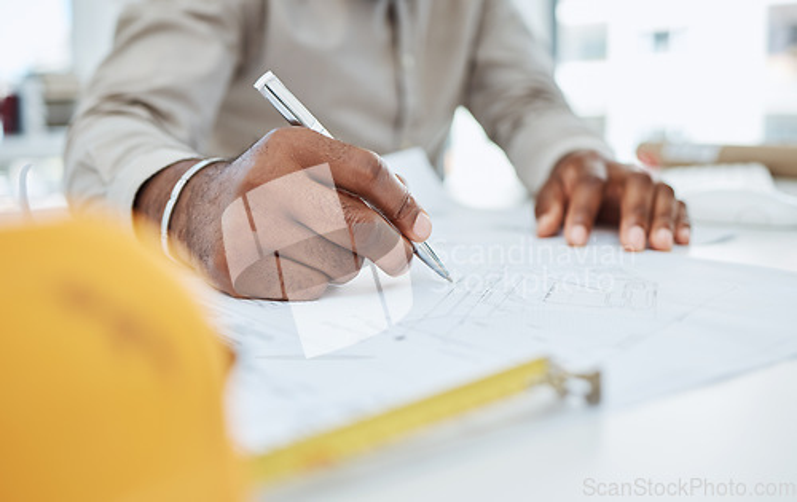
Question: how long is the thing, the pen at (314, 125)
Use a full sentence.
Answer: Tip to tip, the pen at (314, 125) measures about 13 cm.

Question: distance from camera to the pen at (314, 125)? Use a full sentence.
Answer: Relative to the camera, the pen at (314, 125) sits at a depth of 50 cm.

